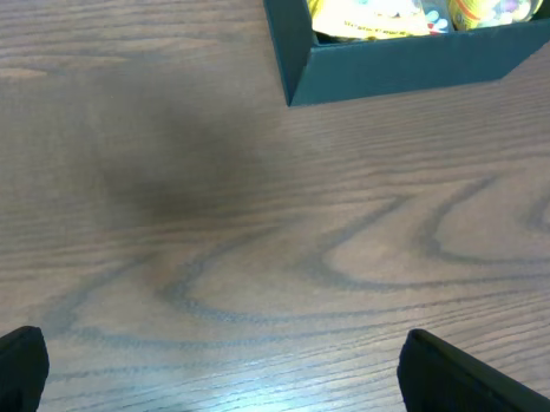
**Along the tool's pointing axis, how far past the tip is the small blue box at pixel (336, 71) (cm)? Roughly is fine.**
about 24 cm

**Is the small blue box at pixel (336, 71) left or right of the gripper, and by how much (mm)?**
right by 89 mm

